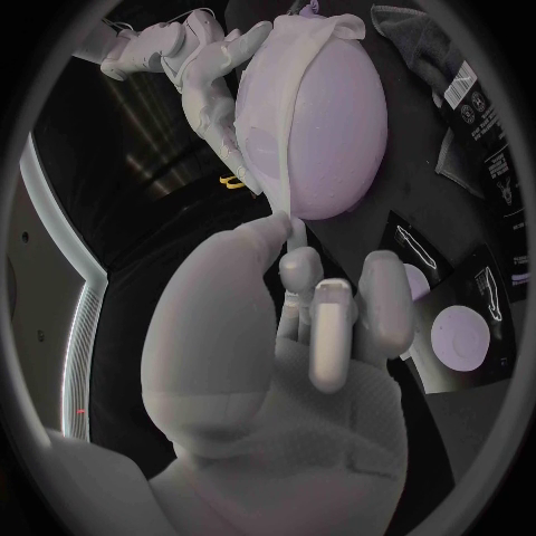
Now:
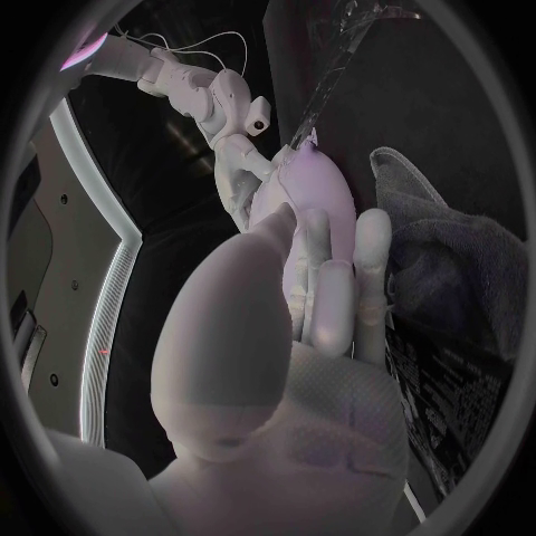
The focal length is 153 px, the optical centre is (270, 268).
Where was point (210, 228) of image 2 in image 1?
[179, 247]
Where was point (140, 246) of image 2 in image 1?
[105, 286]
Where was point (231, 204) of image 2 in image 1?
[204, 120]
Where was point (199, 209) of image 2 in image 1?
[165, 231]
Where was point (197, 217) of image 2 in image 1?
[163, 239]
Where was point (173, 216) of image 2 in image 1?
[138, 245]
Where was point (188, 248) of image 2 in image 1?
[156, 274]
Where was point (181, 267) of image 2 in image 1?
[151, 296]
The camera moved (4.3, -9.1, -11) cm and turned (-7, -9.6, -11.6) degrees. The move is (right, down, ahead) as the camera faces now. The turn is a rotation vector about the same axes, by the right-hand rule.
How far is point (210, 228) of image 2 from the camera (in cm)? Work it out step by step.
In image 1: (179, 247)
Lens distortion: too large to triangulate
Depth ~ 106.9 cm
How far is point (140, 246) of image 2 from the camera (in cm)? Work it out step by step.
In image 1: (105, 286)
Lens distortion: too large to triangulate
Depth ~ 124.0 cm
